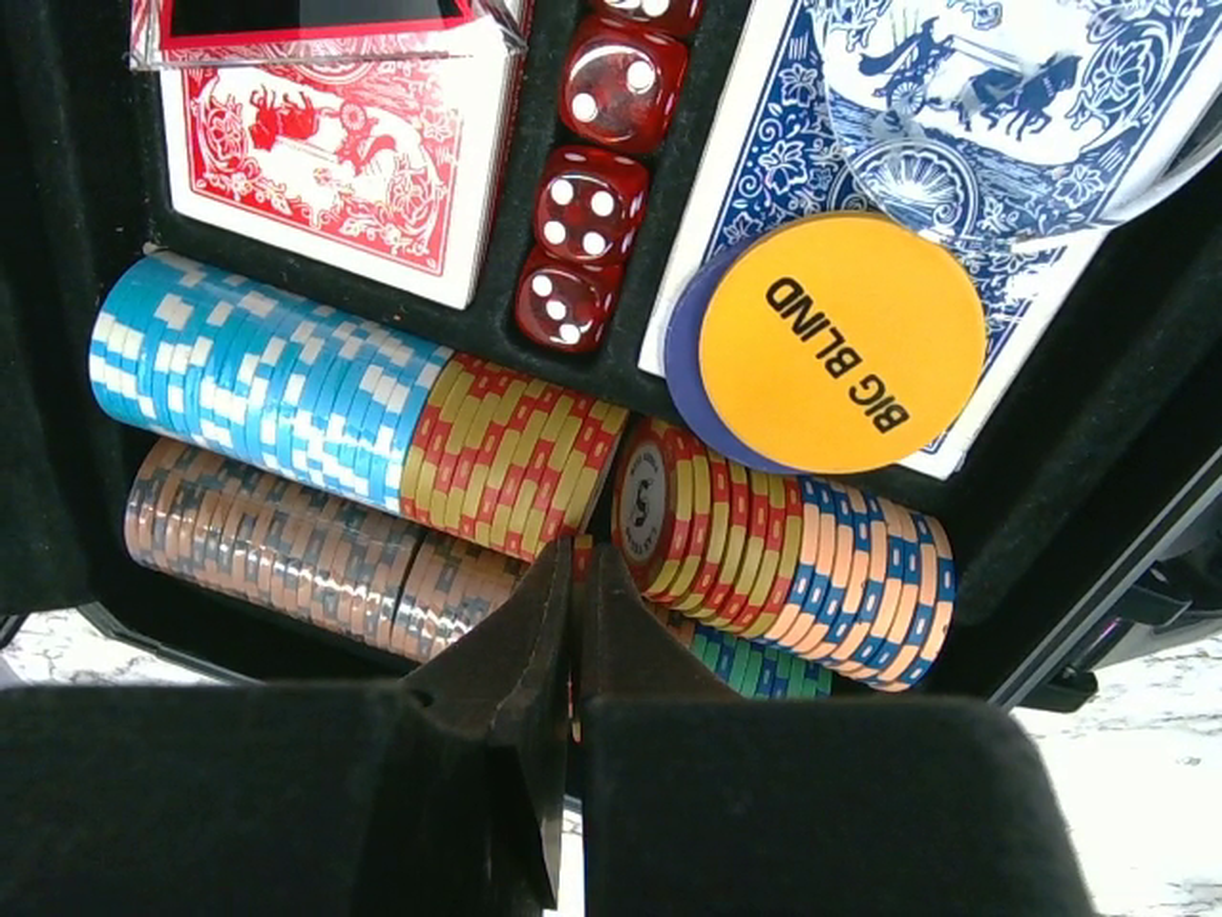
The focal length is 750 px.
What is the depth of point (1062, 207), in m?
0.11
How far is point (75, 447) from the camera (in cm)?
16.8
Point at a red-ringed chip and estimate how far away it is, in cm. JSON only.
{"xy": [655, 491], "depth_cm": 15.2}
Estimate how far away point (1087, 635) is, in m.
0.14
